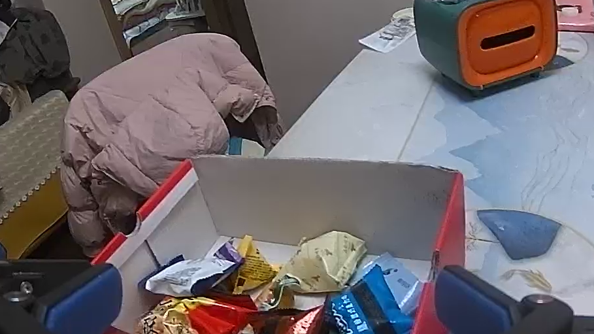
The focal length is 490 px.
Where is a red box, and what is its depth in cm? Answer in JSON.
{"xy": [408, 210], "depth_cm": 41.7}
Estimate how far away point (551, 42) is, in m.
0.64
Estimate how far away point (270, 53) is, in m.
1.45
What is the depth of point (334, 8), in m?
1.26
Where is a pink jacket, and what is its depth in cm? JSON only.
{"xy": [151, 112], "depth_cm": 109.2}
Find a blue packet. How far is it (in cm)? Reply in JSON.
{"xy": [368, 325], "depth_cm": 34.0}
